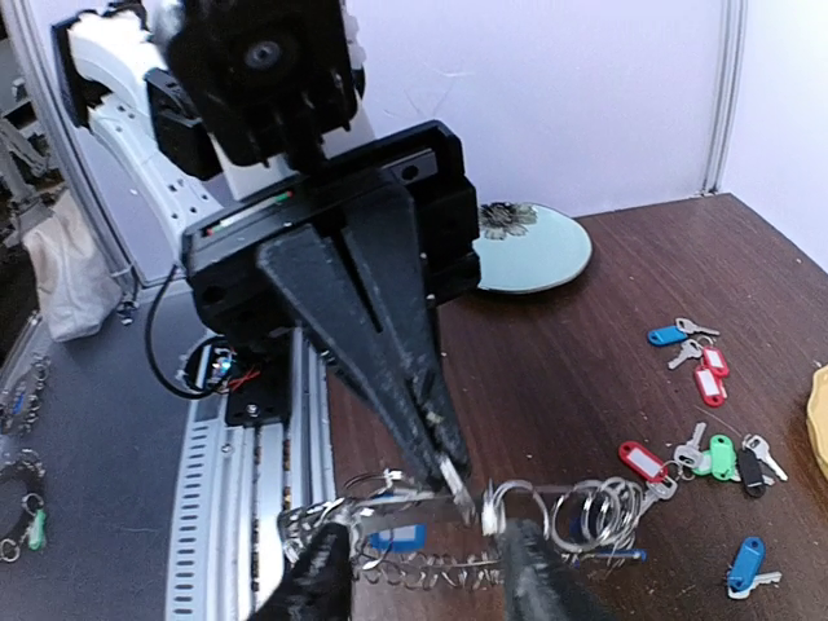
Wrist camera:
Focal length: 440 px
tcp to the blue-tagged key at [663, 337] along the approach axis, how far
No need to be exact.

That'd be 30cm.

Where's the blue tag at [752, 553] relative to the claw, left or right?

The blue tag at [752, 553]? right.

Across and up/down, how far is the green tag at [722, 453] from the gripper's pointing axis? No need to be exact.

You'd move 26cm to the right and 15cm down.

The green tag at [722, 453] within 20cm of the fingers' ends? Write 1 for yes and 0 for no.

0

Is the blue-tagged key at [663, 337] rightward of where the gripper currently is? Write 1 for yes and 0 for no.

1

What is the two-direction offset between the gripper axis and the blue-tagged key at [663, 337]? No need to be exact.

Shift 25cm to the right and 11cm down.

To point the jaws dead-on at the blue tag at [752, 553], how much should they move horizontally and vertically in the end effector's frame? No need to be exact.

It's 26cm to the right and 18cm down in the gripper's frame.

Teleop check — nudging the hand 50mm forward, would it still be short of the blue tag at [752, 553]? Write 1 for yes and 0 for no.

1

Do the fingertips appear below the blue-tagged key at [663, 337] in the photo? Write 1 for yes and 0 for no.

1.

